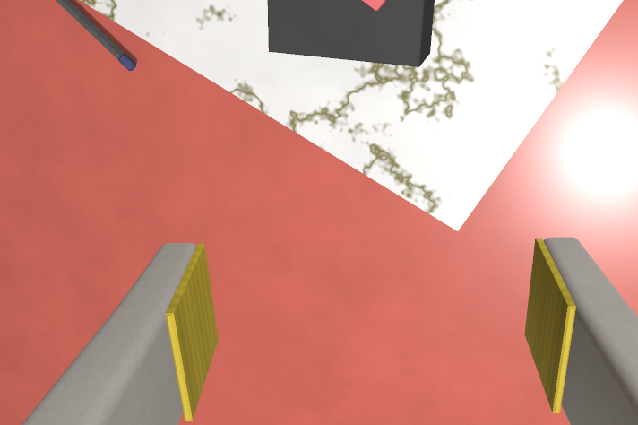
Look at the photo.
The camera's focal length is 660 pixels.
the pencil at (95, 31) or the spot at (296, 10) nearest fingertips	The spot at (296, 10).
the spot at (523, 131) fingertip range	0.341 m.
